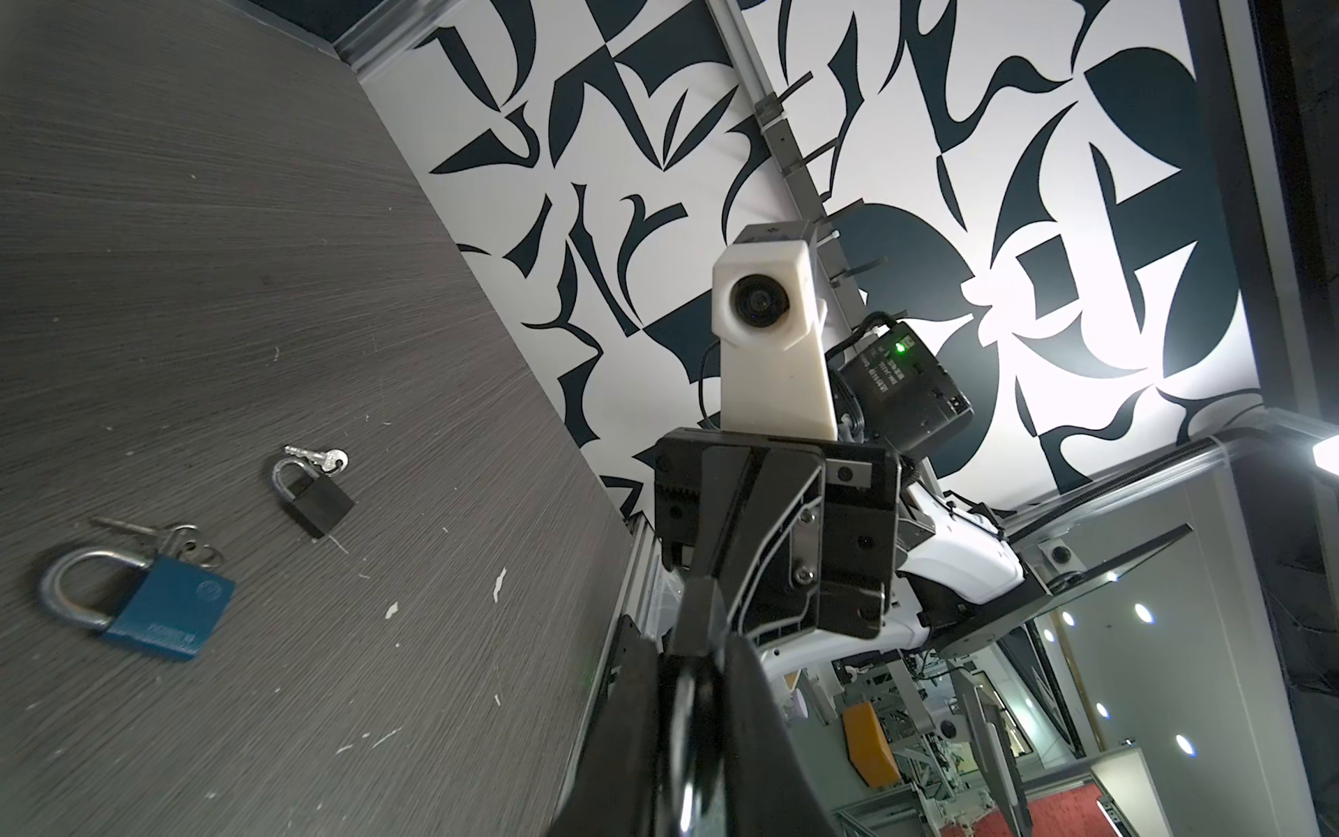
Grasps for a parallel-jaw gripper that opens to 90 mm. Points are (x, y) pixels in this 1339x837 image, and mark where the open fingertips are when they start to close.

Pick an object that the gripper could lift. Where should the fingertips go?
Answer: [[272, 520], [338, 477]]

